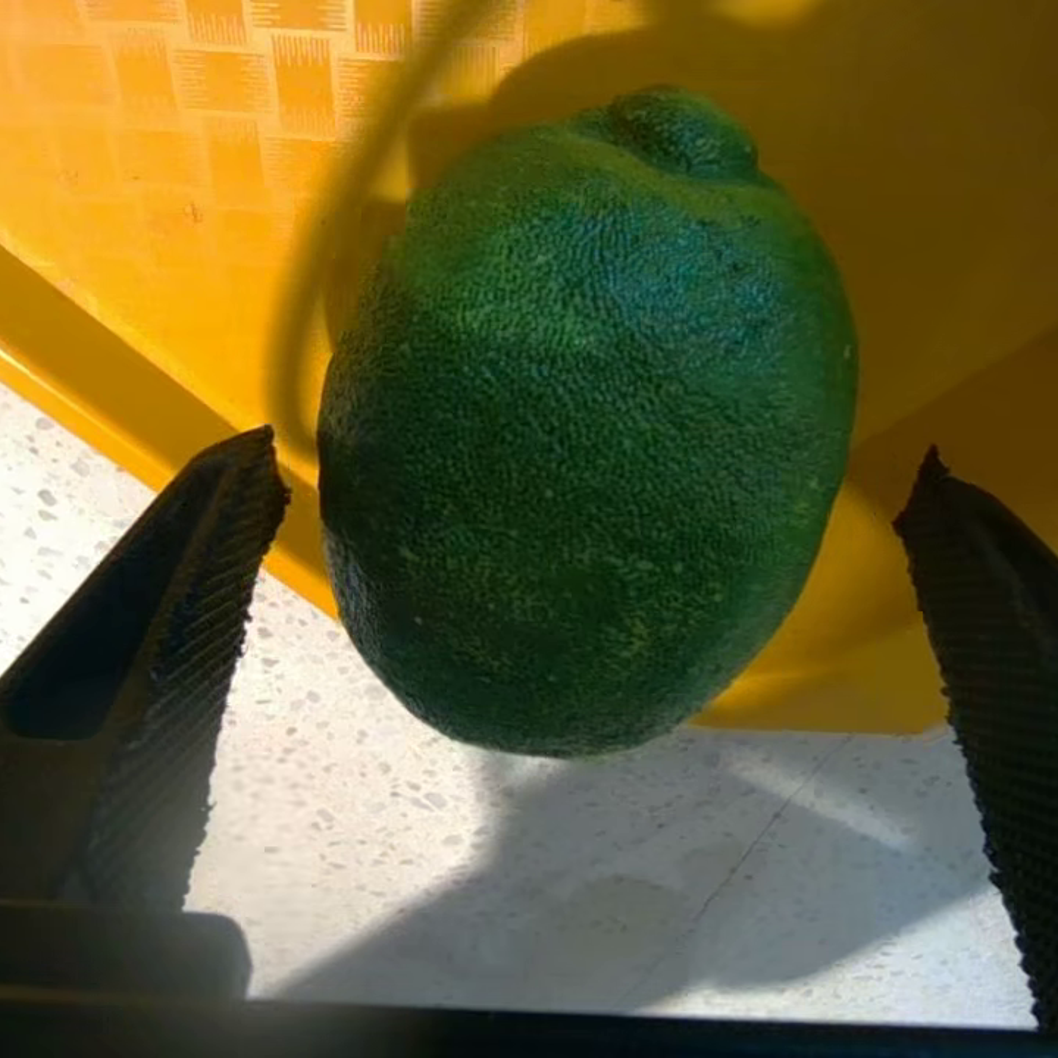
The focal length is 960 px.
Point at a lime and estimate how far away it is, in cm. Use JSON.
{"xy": [587, 426], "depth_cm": 8.7}
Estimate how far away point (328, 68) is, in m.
0.12
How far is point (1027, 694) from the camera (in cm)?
9.4
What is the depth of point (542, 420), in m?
0.09
